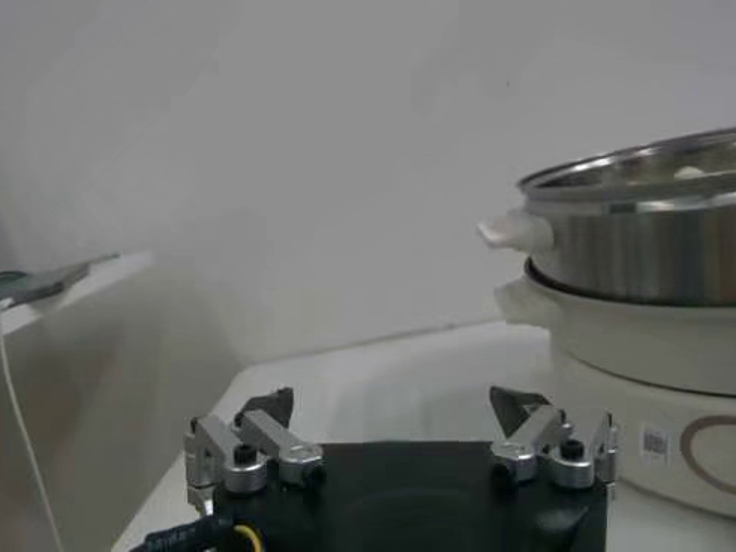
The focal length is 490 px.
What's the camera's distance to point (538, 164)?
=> 0.676 meters
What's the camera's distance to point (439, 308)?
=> 0.734 meters
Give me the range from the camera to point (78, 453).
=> 0.827 meters
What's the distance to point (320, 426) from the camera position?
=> 0.536 meters
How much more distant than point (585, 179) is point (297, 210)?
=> 0.241 meters
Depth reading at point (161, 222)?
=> 0.728 meters
